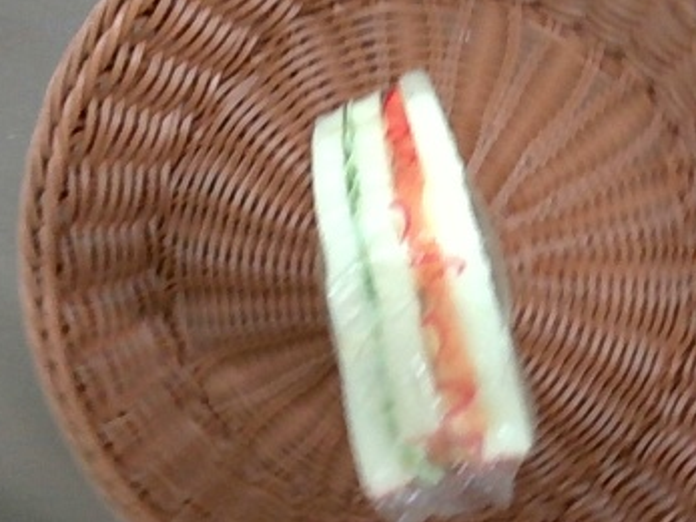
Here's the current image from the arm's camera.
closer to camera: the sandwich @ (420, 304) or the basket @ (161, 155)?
The nearer one is the sandwich.
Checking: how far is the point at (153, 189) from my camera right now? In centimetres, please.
It's 31.8 centimetres away.
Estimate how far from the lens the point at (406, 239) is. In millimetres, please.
About 240 millimetres from the camera.
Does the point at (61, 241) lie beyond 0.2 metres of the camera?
Yes.
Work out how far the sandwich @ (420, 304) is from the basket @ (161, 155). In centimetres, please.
roughly 14.0 centimetres
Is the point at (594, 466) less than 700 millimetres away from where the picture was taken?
Yes.
